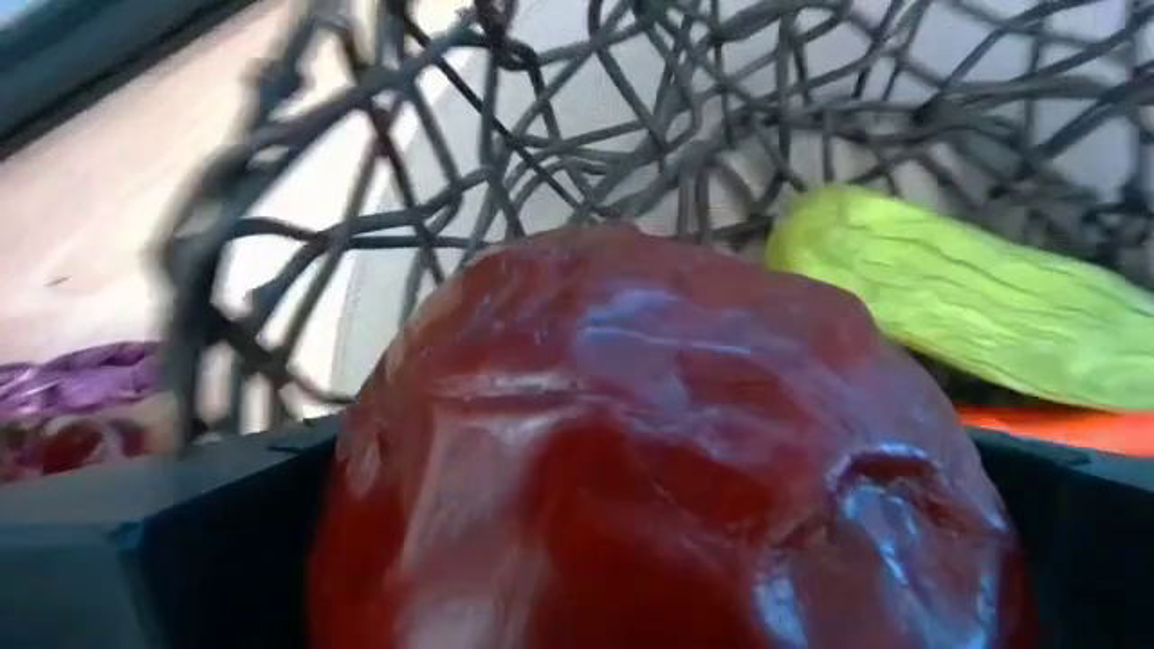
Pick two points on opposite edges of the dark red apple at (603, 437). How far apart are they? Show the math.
True span ≈ 7.6 cm
Opposite edges: (339, 437), (967, 437)
Apparent span = 967 - 339 = 628 px
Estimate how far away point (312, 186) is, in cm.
19.9
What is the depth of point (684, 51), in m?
0.192
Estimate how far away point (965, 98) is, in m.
0.191
